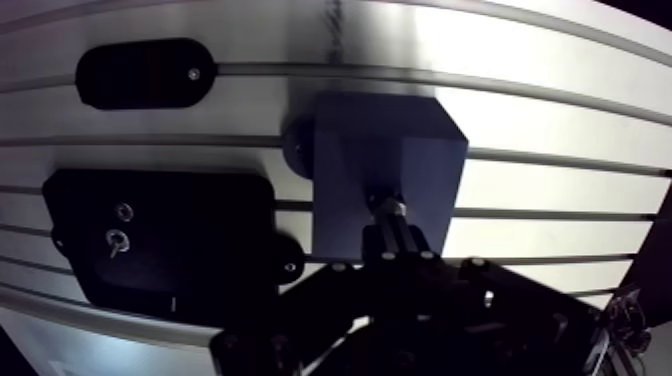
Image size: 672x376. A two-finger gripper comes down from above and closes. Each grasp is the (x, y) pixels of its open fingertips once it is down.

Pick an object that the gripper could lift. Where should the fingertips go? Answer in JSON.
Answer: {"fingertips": [[139, 27], [148, 120]]}

